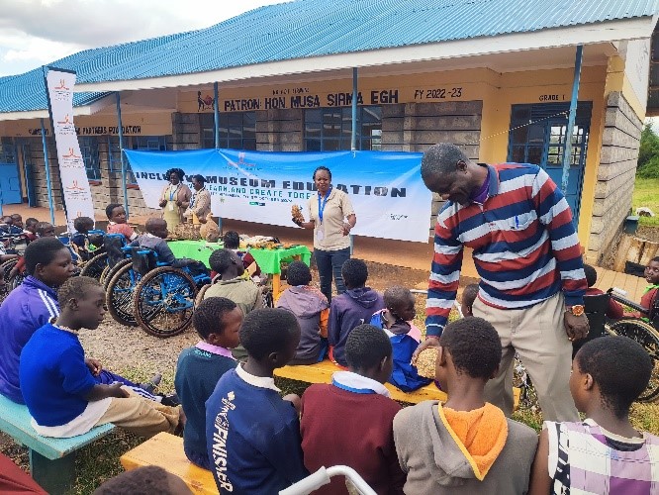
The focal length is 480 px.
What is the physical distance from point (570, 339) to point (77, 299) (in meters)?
2.63

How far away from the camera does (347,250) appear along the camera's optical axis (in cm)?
544

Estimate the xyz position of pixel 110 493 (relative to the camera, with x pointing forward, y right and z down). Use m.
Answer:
(0.94, -0.43, 0.48)

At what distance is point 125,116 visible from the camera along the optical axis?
1304cm

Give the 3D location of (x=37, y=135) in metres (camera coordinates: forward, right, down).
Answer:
(15.34, -9.29, -3.57)

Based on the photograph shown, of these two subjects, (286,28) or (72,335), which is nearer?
(72,335)

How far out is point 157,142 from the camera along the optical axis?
12.6 metres

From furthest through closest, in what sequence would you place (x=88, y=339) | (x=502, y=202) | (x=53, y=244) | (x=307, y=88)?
(x=307, y=88), (x=88, y=339), (x=53, y=244), (x=502, y=202)

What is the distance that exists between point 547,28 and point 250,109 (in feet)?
21.7

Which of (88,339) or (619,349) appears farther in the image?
(88,339)

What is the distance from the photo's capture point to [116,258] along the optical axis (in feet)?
18.7

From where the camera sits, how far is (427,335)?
2.62 meters

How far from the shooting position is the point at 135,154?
9.65 meters

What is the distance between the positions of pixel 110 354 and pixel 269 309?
136 inches

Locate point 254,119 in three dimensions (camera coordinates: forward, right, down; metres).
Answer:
(10.45, -1.62, -2.77)

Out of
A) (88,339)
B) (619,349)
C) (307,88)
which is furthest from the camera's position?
(307,88)

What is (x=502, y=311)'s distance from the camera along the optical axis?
8.16 feet

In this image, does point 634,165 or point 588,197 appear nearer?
point 588,197

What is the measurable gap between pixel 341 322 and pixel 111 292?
305cm

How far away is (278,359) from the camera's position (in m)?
1.99

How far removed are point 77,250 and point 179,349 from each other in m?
2.31

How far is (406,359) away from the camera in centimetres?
303

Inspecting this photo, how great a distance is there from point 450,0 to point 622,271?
565 cm
